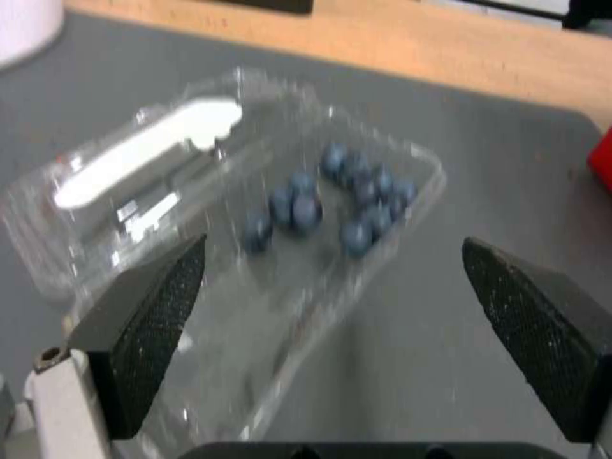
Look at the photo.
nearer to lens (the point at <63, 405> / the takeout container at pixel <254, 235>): the point at <63, 405>
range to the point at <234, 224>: 20.5 cm
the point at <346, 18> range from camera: 44.3 cm
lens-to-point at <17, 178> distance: 20.7 cm
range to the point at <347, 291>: 18.5 cm
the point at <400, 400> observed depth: 15.3 cm
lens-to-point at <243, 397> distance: 14.6 cm
